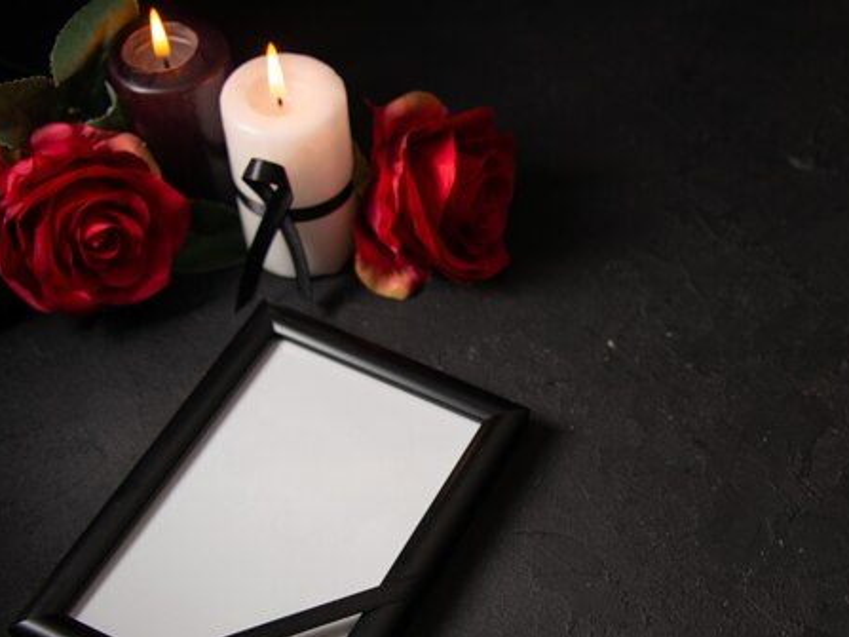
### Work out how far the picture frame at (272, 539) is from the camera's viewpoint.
around 85.8 cm

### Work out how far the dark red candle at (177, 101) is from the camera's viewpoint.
around 91.1 cm

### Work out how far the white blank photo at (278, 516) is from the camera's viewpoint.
around 86.4 cm

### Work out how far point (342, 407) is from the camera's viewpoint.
around 89.4 cm

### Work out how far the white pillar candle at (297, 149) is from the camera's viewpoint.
around 88.2 cm

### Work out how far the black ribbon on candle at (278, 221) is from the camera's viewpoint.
around 89.7 cm

